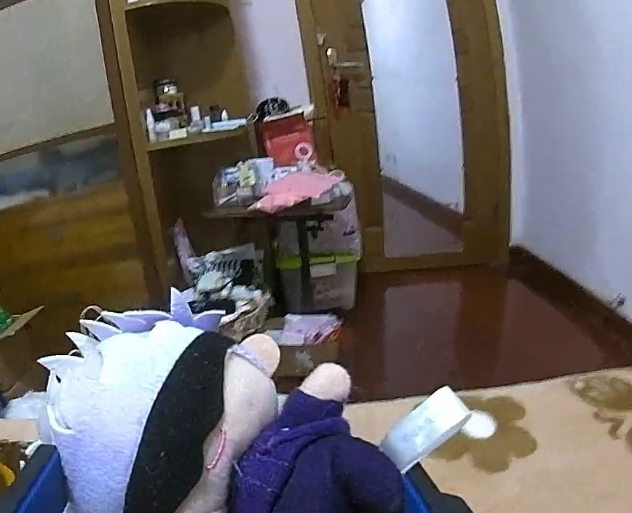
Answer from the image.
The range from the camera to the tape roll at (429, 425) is 4.2in.
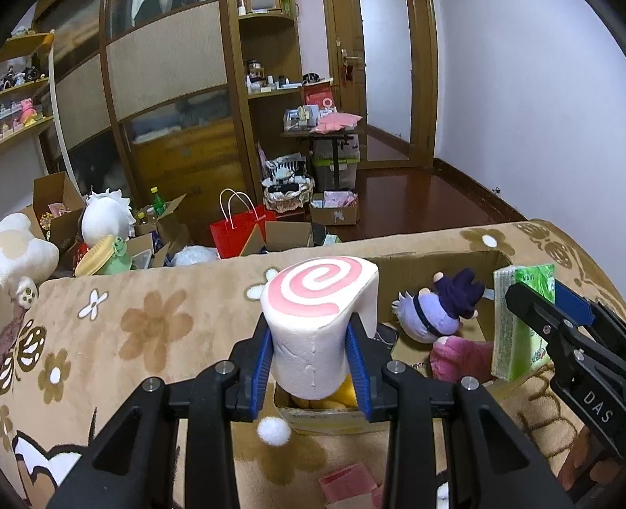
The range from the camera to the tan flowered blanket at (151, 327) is 12.4in.
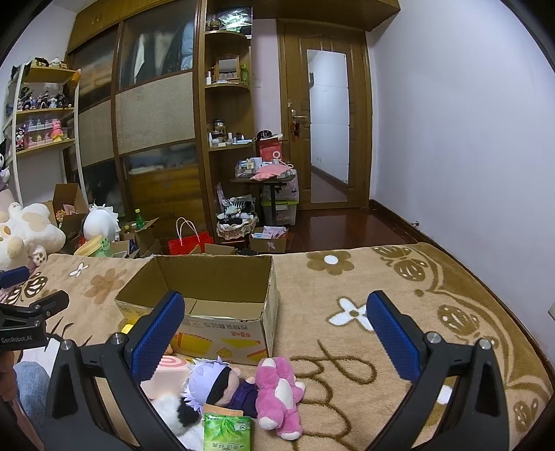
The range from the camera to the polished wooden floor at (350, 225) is 74.2in.
